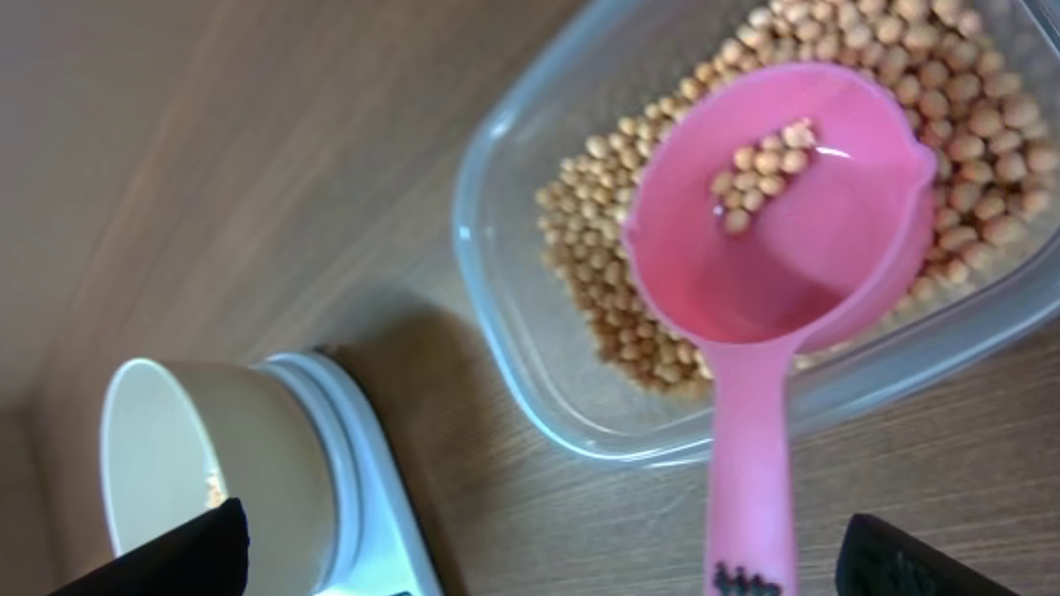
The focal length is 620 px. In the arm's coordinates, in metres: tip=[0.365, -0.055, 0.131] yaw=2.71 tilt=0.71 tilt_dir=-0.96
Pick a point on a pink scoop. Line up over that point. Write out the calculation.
Pink scoop: at (771, 292)
Going straight down, the gripper lands at: (707, 443)
Gap right in the picture ≈ 0.002 m
Gap up in the picture ≈ 0.035 m
Picture right, in the arm's axes = (cos(yaw), sin(yaw)) = (cos(2.71), sin(2.71)) = (-0.908, 0.418)
Picture up, in the arm's axes = (-sin(yaw), cos(yaw)) = (-0.418, -0.908)
Move = gap right × picture right + gap up × picture up = 0.002 × (-0.908, 0.418) + 0.035 × (-0.418, -0.908) = (-0.016, -0.031) m
Target = tip + move = (0.365, -0.055) + (-0.016, -0.031) = (0.349, -0.086) m
Distance to move = √((-0.016)² + (-0.031)²) = 0.035 m
Already lined up (within 0.02 m)? 0.035 ≥ 0.02, so no
